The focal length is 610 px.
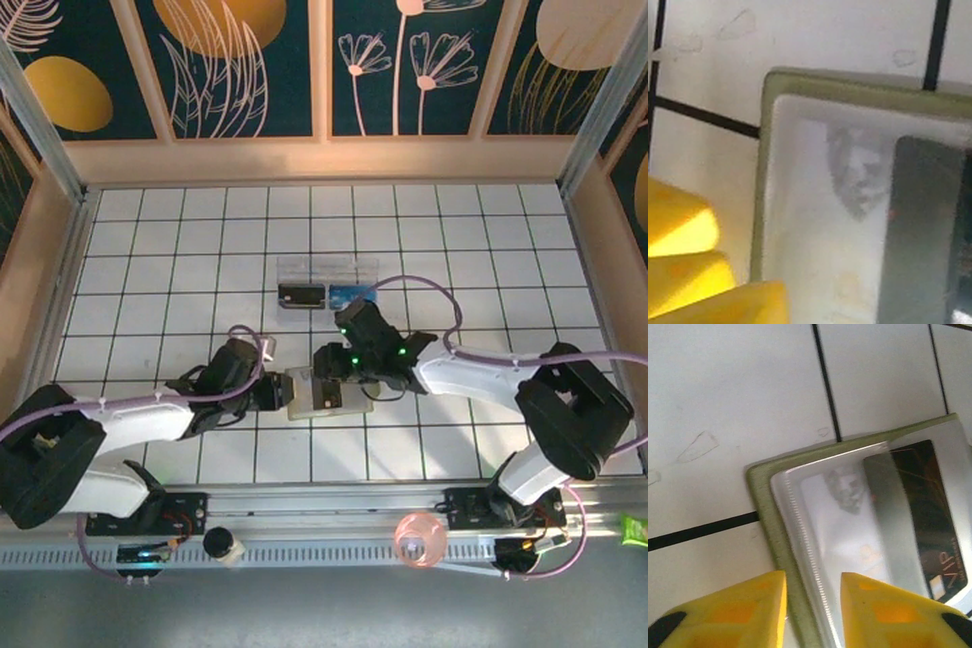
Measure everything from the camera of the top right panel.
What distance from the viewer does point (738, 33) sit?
0.596ft

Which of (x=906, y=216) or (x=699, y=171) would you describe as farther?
(x=699, y=171)

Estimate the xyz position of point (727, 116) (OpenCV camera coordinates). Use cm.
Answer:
(-2.5, -1.4, 18.9)

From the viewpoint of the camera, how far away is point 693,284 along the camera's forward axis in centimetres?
14.7

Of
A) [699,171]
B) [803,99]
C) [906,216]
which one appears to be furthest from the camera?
[699,171]

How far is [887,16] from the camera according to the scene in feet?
0.495

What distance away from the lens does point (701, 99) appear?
0.637 feet

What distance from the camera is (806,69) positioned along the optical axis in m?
0.168

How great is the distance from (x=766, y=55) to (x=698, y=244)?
57 mm

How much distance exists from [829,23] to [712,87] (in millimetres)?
48

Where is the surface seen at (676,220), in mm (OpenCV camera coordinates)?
(-36, 15, 174)

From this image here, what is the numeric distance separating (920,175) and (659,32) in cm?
10.6

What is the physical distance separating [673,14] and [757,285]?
130mm

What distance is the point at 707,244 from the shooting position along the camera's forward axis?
0.598 feet

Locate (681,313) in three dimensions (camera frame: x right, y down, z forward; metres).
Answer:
(-0.016, 0.019, 0.083)

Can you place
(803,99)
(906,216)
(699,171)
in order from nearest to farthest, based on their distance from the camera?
(906,216) < (803,99) < (699,171)

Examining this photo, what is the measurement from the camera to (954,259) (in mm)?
138

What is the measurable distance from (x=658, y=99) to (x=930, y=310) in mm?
114

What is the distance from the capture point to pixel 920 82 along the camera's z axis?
148 millimetres

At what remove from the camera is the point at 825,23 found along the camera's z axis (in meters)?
0.162

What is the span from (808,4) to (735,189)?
0.061 metres

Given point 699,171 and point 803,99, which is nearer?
point 803,99
